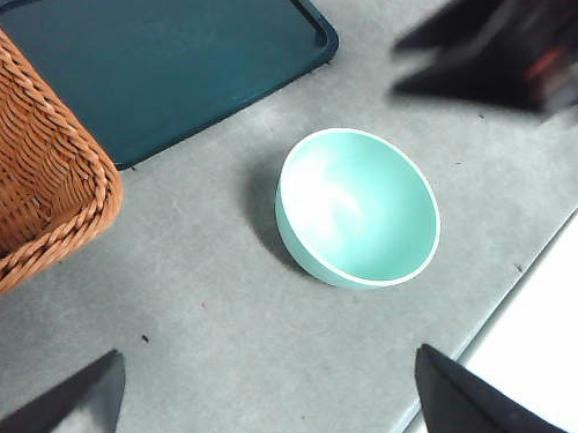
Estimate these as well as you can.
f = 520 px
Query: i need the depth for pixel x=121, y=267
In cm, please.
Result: 33.6 centimetres
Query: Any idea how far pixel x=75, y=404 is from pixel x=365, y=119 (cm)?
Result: 41.4 centimetres
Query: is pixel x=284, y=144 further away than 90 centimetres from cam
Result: no
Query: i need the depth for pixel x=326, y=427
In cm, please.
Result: 33.8 centimetres
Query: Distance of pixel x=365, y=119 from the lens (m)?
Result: 0.474 metres
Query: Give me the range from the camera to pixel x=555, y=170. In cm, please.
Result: 53.5 centimetres
